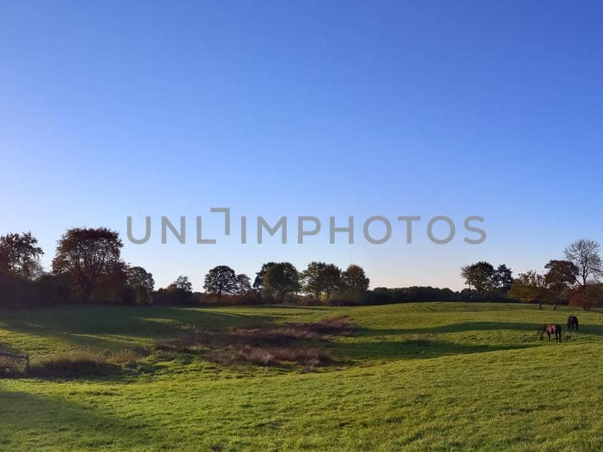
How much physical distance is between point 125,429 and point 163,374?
1551cm

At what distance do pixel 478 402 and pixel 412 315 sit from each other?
48471 millimetres

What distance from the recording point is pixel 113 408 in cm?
2075

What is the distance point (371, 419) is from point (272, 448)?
3.57 metres

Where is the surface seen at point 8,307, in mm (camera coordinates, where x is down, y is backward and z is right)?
(10137, -77616, -36212)

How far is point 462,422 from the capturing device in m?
16.0

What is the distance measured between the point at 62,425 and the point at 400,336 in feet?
109

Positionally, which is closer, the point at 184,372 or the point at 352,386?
the point at 352,386

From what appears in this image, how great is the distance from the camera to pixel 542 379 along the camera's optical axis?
21735mm

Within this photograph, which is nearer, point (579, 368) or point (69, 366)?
point (579, 368)

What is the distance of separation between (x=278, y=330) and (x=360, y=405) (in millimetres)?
36792

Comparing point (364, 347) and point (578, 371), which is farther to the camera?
point (364, 347)

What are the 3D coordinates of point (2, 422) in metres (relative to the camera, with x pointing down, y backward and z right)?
(5.87, -18.65, -8.89)

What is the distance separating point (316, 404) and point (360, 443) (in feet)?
15.7

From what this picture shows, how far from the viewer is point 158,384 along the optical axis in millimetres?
28158

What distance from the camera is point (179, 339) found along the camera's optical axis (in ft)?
164

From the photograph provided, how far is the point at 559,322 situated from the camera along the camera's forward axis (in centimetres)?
5364

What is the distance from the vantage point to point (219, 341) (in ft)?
159

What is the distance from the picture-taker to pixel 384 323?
199ft

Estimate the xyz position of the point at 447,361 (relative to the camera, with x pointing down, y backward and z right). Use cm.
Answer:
(666, -3071, 717)

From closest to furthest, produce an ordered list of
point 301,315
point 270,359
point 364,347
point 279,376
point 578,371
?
1. point 578,371
2. point 279,376
3. point 270,359
4. point 364,347
5. point 301,315

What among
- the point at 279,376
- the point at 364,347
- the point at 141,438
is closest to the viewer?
the point at 141,438

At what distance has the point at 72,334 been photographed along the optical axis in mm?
52340
